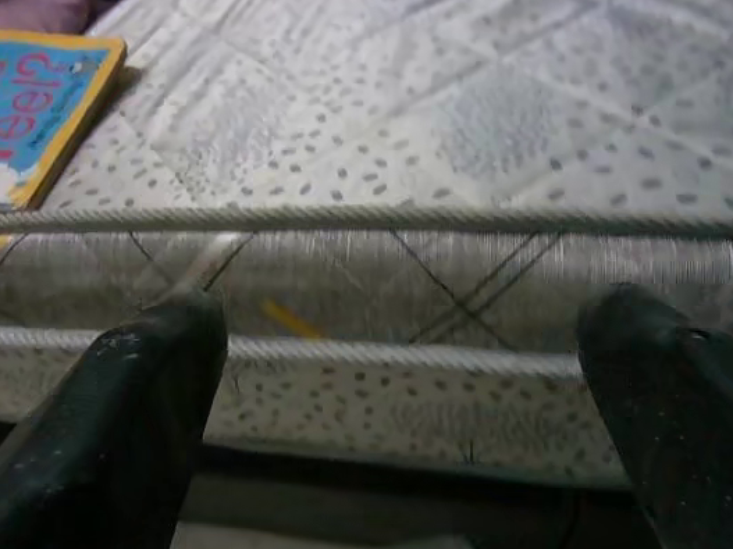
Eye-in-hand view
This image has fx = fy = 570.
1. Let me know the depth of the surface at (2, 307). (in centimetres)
Approx. 33.2 centimetres.
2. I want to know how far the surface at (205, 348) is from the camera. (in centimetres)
Approx. 8.9 centimetres.
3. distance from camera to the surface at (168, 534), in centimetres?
Approx. 7.6 centimetres.
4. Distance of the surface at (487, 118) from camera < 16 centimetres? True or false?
False.
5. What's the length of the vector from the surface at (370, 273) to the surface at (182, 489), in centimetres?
Approx. 19.3 centimetres.
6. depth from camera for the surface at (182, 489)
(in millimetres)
Approx. 79 millimetres.
